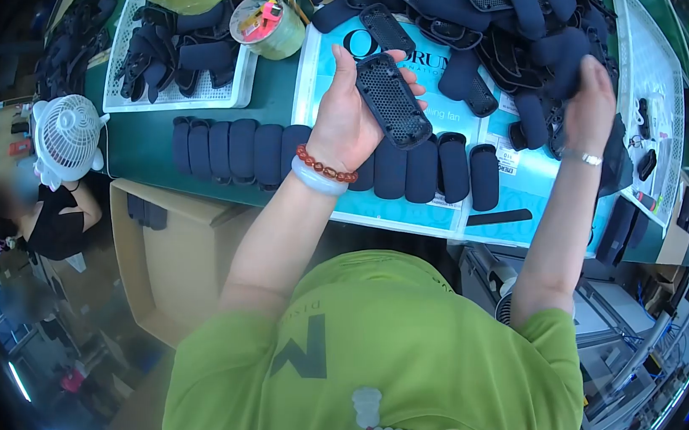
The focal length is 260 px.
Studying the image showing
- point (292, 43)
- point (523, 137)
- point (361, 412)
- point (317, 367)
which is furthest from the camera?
point (523, 137)

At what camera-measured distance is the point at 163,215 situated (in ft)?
1.901

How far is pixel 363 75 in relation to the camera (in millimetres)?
243

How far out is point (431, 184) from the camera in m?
0.413

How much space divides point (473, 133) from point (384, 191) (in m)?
0.192

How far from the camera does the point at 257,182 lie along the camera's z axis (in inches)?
17.79

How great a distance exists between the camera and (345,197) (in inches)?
18.04

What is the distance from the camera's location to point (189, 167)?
45.5 centimetres

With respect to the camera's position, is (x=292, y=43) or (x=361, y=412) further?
(x=292, y=43)

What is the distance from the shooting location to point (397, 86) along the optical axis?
0.251 meters

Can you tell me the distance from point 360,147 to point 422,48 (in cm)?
25.6

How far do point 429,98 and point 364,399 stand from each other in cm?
42.4

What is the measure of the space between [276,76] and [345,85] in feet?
0.810

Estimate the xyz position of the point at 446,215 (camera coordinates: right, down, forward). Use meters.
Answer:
(0.188, 0.002, 0.453)

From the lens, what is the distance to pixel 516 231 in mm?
436

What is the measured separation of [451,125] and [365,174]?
0.173m

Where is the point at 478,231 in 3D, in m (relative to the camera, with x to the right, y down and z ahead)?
(0.261, 0.035, 0.455)

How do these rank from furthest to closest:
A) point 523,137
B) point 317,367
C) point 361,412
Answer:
point 523,137 > point 317,367 > point 361,412

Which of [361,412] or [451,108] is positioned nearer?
[361,412]

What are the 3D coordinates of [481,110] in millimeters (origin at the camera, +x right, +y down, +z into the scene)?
(231, -175, 365)

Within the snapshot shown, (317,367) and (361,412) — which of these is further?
(317,367)

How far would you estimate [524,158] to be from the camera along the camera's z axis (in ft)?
1.295

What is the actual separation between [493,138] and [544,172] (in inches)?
5.83
